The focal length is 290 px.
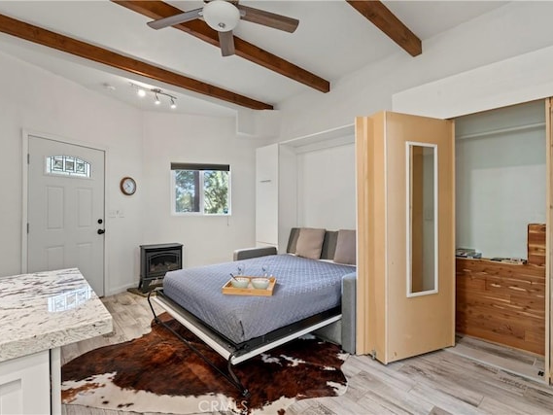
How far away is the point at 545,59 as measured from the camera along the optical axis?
2241 mm

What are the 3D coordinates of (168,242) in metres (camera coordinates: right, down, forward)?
(-1.85, 0.60, 4.97)

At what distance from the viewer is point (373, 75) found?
356cm

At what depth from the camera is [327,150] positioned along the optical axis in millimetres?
4361

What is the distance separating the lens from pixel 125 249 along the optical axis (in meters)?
4.53

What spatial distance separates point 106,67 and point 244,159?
8.66ft

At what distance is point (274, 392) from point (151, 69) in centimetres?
361

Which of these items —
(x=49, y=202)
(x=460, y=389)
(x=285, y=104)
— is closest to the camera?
(x=460, y=389)

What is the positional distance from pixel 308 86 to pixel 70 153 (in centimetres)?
334

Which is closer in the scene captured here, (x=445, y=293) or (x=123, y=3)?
(x=123, y=3)

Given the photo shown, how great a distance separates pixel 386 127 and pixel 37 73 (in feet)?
13.2

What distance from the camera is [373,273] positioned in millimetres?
2622

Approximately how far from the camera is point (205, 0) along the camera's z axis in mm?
2164

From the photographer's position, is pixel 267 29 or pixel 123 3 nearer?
pixel 123 3

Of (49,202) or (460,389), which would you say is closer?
(460,389)

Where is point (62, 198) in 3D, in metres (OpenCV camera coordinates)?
(-2.80, -0.11, 3.75)

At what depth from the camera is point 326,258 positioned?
4.00 metres

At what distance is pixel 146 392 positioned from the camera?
81.4 inches

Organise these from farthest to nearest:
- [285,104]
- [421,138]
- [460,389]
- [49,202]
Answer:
1. [285,104]
2. [49,202]
3. [421,138]
4. [460,389]

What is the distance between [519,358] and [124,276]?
4.85 metres

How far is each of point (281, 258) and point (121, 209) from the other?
2577mm

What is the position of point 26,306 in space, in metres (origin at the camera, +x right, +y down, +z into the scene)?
(-0.92, 0.36, 1.04)

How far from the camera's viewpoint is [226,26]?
2.21 metres
